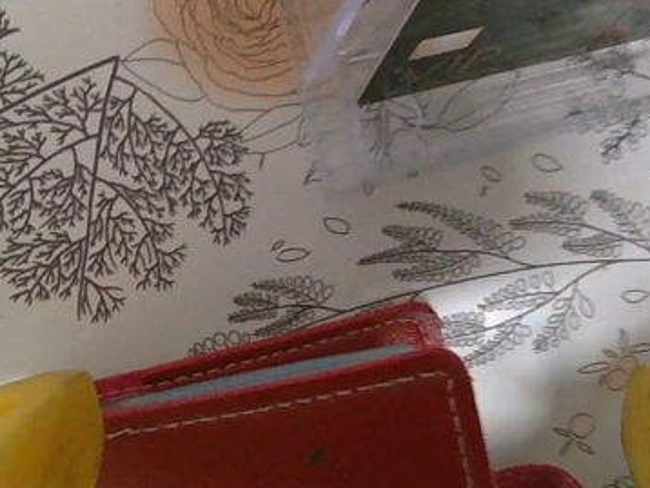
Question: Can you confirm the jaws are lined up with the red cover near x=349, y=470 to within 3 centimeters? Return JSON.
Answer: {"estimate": true}

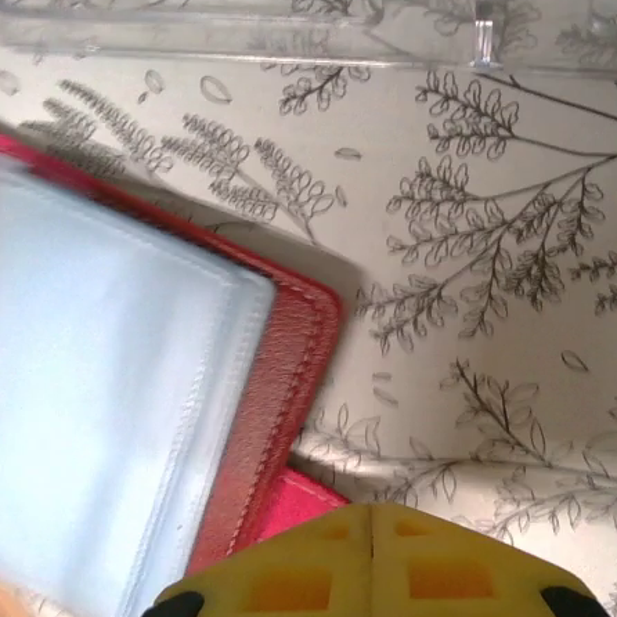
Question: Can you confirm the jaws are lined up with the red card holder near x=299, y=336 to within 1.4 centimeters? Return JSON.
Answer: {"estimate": false}

